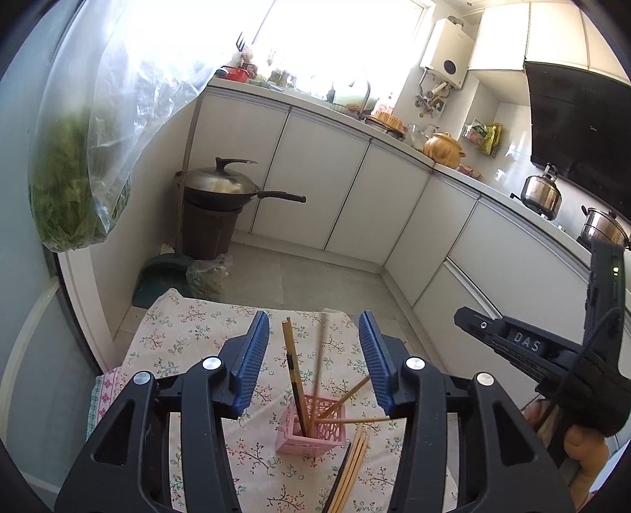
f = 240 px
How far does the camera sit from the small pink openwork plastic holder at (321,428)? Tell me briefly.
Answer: About 29.4 centimetres from the camera.
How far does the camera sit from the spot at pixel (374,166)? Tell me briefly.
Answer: About 110.0 centimetres from the camera.
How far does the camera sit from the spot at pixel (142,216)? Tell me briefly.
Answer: About 64.3 centimetres from the camera.
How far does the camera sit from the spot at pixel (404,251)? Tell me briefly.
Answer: About 128.7 centimetres from the camera.
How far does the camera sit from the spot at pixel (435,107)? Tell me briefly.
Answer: About 141.4 centimetres from the camera.
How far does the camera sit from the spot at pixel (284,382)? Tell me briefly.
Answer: About 39.4 centimetres from the camera.
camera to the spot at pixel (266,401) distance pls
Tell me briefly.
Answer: Approximately 34.9 centimetres.
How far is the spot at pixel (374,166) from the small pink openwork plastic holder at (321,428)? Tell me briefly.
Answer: Roughly 109.9 centimetres.
